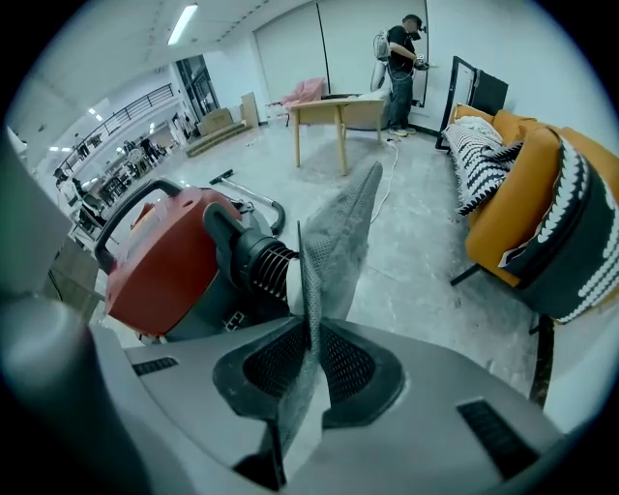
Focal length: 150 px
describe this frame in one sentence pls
A fisheye view from a gripper holding a piece of grey cloth, with a red and black vacuum cleaner on the left, an orange seat with patterned textiles on the right, and a person standing behind a light wood table in a large room.
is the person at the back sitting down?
No, they're standing.
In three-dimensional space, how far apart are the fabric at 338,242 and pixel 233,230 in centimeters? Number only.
9.2
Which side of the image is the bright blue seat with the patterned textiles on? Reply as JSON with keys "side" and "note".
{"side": "right", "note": "the seat is orange, not blue"}
